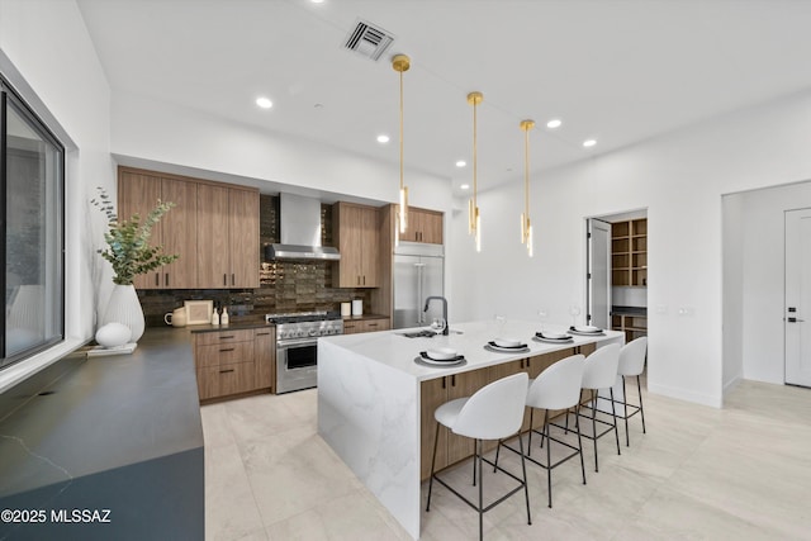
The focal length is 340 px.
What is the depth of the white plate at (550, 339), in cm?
263.8
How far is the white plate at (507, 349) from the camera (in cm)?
230.5
